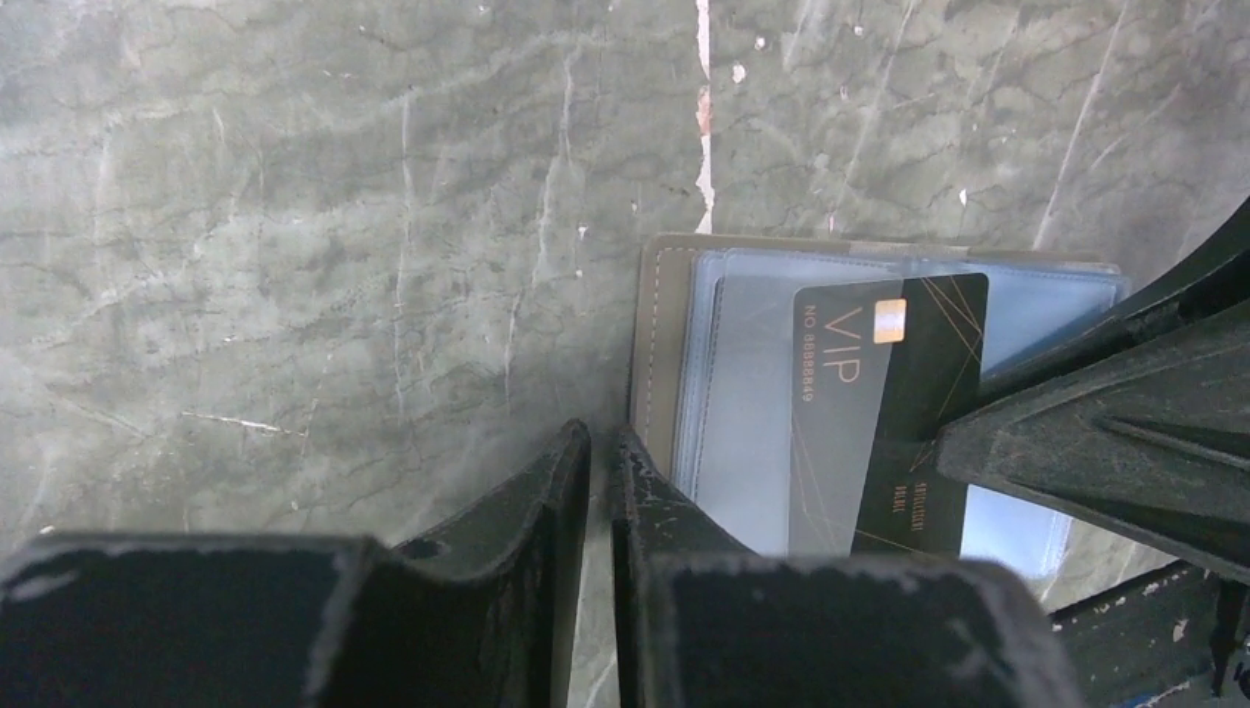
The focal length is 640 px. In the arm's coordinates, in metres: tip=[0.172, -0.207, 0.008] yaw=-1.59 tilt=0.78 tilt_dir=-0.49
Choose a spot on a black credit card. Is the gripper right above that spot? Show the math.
Black credit card: pixel (888, 332)
Going straight down, the gripper lands at: (589, 426)
Gap right in the image: about 0.073 m
Gap up in the image: about 0.022 m
Image right, in the arm's axes = (cos(yaw), sin(yaw)) = (cos(-1.59), sin(-1.59)) = (-0.019, -1.000)
Image up, in the arm's axes = (-sin(yaw), cos(yaw)) = (1.000, -0.019)
Move = gap right * image right + gap up * image up = 0.073 * (-0.019, -1.000) + 0.022 * (1.000, -0.019) = (0.021, -0.073) m
New position = tip + move = (0.172, -0.207) + (0.021, -0.073) = (0.193, -0.280) m
Distance to move = sqrt(0.021^2 + (-0.073)^2) = 0.076 m
Lined up (within 0.02 m)? 0.076 >= 0.02, so no
